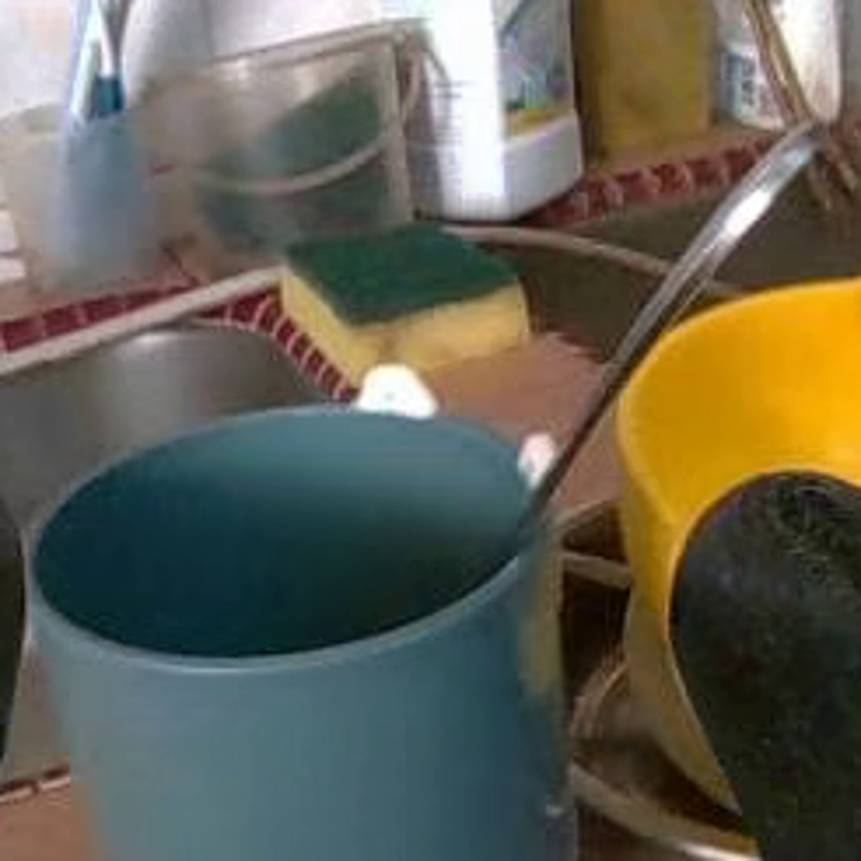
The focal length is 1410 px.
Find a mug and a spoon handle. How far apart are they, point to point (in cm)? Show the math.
Mug: pixel (306, 729), depth ~ 18.6 cm
Spoon handle: pixel (656, 320), depth ~ 19.0 cm
Gap across the image ~ 7.2 cm
Depth gap = 19.0 - 18.6 = 0.4 cm
Straight-line distance = sqrt(gap across the image**2 + depth gap**2) = sqrt(7.2**2 + 0.4**2) = 7.2 cm
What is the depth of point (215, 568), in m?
0.260
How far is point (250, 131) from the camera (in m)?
0.586
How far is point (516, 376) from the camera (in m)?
0.493
